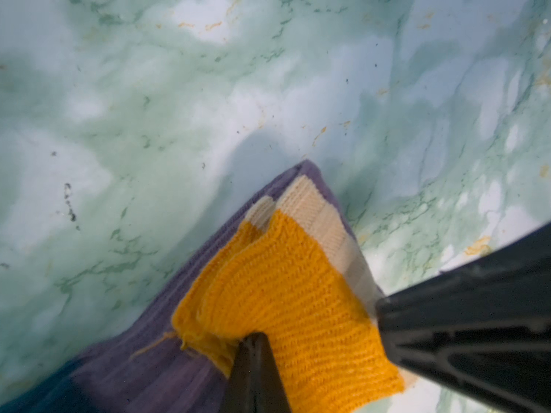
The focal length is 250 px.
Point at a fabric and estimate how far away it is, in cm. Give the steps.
Pixel: (287, 282)
Edge pixels: (225, 245), (403, 384)
Size in pixels = sqrt((403 - 225)^2 + (384 - 245)^2) = 226 px
Physical size ≈ 8.3 cm
Distance from the camera = focal length * physical size / size in pixels = 250 * 8.3 / 226 = 9.2 cm
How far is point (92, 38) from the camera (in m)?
0.08
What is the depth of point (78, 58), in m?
0.08
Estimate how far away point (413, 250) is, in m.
0.13
